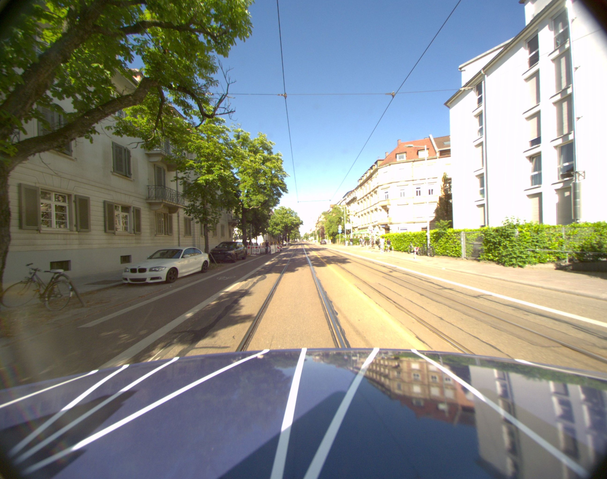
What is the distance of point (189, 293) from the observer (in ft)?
23.6

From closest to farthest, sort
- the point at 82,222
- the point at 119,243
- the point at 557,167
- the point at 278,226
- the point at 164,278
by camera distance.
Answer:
the point at 164,278 < the point at 82,222 < the point at 119,243 < the point at 557,167 < the point at 278,226

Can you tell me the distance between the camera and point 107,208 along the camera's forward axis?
1112 centimetres

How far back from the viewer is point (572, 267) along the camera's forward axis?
9898mm

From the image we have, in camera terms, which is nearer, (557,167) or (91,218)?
(91,218)

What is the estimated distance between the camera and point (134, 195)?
13.1m

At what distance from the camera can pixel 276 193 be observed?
2493 centimetres

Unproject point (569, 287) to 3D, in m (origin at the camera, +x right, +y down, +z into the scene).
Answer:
(8.10, 1.40, 6.52)

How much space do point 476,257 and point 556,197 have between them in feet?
22.5

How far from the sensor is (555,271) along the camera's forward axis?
30.3ft

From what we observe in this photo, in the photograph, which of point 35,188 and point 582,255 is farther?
point 582,255

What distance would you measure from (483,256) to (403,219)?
29.4 metres

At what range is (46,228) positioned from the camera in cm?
883

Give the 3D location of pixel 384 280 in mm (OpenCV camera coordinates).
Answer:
(2976, 1439, 7951)

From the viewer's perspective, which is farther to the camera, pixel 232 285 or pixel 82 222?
pixel 82 222

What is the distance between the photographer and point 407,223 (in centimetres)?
3937

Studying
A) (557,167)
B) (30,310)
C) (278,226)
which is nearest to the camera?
(30,310)

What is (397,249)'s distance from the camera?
22688 mm

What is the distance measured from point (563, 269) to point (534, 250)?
5.61ft

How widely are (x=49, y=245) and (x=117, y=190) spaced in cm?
446

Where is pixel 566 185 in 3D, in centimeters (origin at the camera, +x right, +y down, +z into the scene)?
(1557, -335, 1266)

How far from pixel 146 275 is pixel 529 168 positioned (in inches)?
923

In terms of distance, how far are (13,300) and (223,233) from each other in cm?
2263
